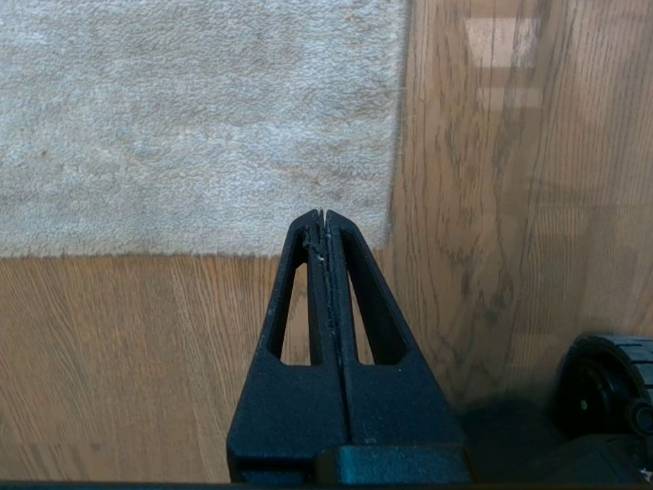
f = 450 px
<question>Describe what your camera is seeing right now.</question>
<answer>My closed black gripper is pointing over a wood floor toward the corner of a light-colored rug, with a dark ridged wheel at the lower right.</answer>
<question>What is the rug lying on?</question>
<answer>The rug is lying on the wood floor.</answer>
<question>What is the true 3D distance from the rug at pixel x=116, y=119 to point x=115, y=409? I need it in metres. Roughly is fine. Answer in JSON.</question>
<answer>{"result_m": 0.38}</answer>
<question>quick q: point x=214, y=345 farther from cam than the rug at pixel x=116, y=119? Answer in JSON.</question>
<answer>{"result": true}</answer>
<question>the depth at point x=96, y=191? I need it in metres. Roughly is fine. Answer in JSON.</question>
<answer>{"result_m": 0.43}</answer>
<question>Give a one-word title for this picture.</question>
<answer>Floor</answer>
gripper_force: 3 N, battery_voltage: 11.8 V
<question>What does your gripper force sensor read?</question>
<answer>3 N</answer>
